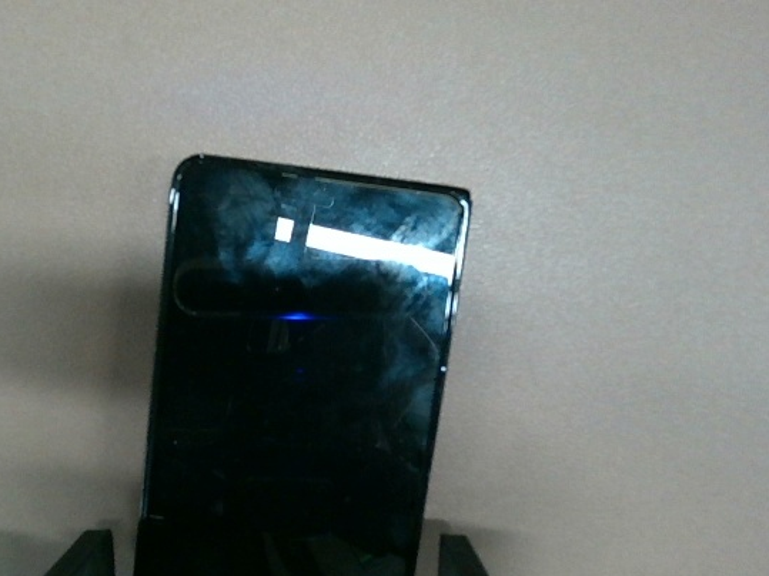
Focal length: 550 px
Measured at the fingertips, my distance to the phone at (311, 281) is 3 inches.
